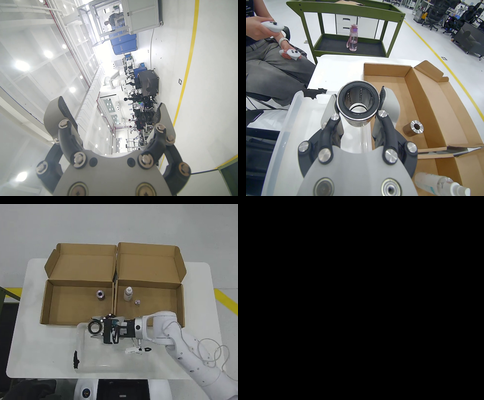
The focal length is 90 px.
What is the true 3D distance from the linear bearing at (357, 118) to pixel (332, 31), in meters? 2.521
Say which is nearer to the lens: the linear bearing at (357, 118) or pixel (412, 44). linear bearing at (357, 118)
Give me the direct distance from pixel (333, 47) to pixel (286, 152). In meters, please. 0.907
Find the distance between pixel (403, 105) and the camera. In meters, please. 0.346
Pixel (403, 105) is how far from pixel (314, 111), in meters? 0.333
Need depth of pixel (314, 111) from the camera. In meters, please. 0.313
